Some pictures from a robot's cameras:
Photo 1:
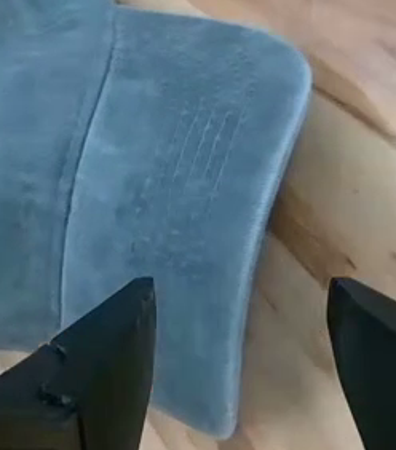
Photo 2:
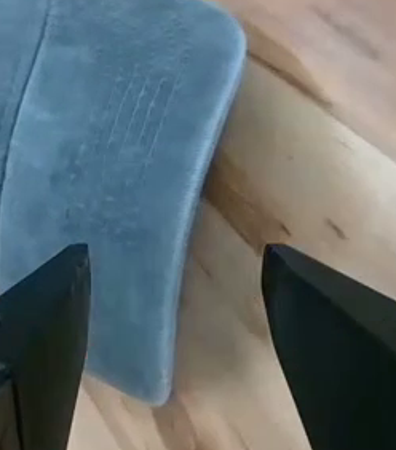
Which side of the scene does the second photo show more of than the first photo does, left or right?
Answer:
right
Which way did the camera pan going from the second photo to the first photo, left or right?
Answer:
left
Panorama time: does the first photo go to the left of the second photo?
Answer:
yes
